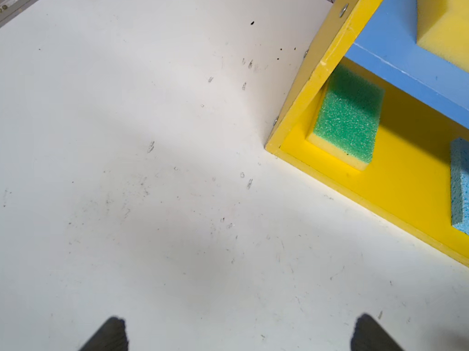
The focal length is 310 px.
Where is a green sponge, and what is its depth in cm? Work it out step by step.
Pixel: (347, 121)
Endpoints: (320, 107), (377, 127)
Apparent span = √((377 − 320)² + (127 − 107)²) = 60 px
True span ≈ 6.9 cm
Depth = focal length × true span / apparent span = 310 × 6.9 / 60 = 35.6 cm
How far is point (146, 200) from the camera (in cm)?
26.4
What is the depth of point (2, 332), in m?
0.197
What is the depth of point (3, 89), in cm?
27.7
